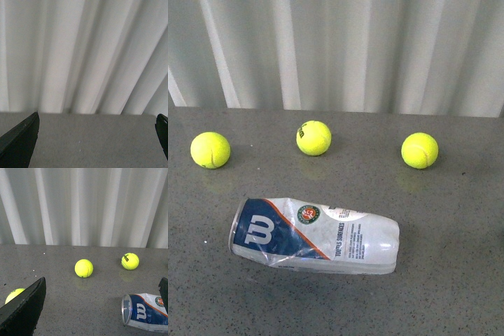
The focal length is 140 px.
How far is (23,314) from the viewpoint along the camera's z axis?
0.072 meters

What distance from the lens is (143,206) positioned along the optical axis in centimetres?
62.8

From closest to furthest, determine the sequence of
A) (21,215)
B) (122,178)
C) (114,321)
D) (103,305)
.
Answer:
1. (114,321)
2. (103,305)
3. (122,178)
4. (21,215)

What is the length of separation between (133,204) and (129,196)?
0.046 meters

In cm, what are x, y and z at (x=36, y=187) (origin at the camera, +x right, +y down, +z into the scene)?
(-20.0, -27.1, 59.8)

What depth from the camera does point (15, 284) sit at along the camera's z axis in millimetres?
482

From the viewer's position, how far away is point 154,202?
1.981 feet

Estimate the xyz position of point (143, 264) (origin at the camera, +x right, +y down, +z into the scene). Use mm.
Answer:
(264, 57, 606)

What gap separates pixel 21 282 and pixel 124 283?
1.194 feet

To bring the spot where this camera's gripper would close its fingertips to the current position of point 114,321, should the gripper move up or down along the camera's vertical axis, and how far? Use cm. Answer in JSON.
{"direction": "down", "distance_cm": 16.6}

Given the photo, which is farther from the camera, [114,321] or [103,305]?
[103,305]

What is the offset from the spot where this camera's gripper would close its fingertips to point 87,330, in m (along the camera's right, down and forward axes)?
(-0.005, 0.176, 0.247)

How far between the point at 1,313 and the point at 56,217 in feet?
2.087

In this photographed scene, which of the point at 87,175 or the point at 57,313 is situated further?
the point at 87,175

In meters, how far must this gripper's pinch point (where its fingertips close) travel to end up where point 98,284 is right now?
0.404

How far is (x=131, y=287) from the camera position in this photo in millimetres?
482

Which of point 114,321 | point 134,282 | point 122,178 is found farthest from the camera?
point 122,178

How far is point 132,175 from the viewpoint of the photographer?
22.41 inches

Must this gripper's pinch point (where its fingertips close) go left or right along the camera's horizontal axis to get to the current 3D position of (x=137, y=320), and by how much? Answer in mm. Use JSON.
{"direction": "right", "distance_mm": 112}

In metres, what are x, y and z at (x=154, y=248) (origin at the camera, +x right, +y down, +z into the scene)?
(0.382, -0.018, 0.741)

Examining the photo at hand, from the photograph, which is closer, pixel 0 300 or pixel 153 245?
pixel 0 300

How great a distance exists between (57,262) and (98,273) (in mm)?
185

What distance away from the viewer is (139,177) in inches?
22.58

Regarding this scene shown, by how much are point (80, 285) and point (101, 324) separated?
154mm

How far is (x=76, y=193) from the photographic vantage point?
1.944 feet

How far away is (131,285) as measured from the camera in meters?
0.491

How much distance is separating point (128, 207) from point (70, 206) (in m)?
0.270
